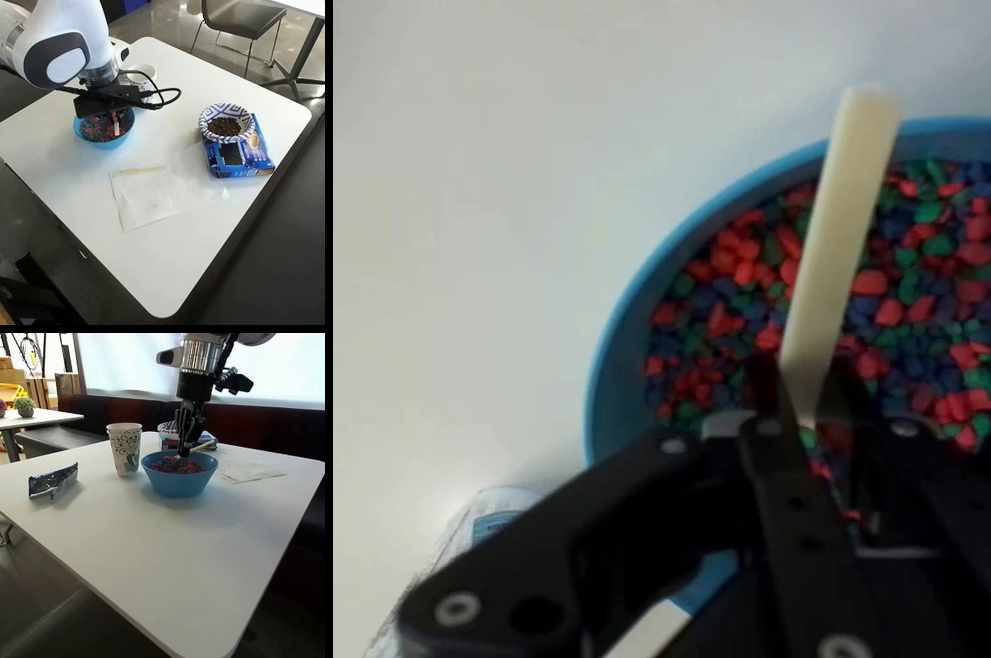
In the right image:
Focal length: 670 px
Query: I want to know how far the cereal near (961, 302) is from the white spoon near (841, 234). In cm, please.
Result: about 7.0 cm
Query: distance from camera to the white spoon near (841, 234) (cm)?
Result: about 13.9 cm
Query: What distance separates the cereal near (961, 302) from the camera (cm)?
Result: about 18.9 cm
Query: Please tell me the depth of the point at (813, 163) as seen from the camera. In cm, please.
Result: about 14.6 cm
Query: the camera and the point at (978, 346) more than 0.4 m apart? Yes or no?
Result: no
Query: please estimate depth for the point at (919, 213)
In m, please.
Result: about 0.181 m
